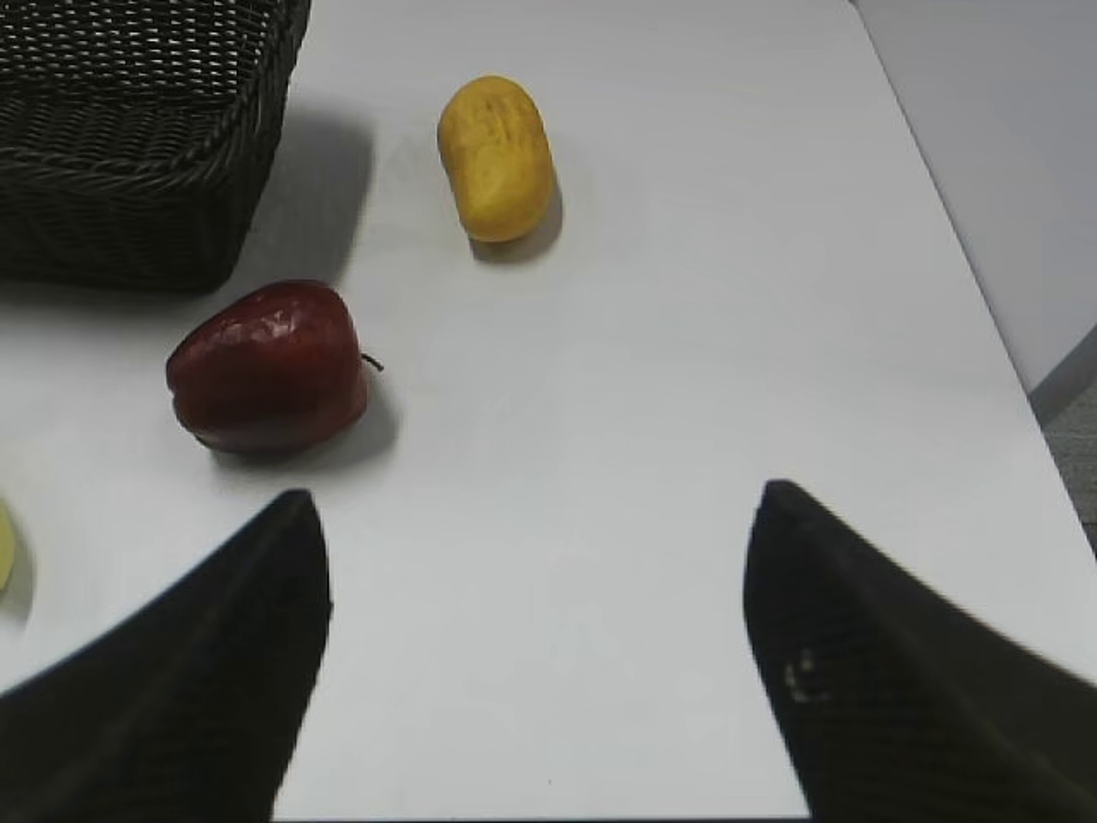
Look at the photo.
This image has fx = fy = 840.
* **the red apple breadth:** 81 mm.
* **the orange-yellow oval fruit at (496, 156) distance from the red apple at (269, 369):** 176 mm.
* **width (the orange-yellow oval fruit):** 57 mm.
* **measured depth of the orange-yellow oval fruit:** 441 mm.
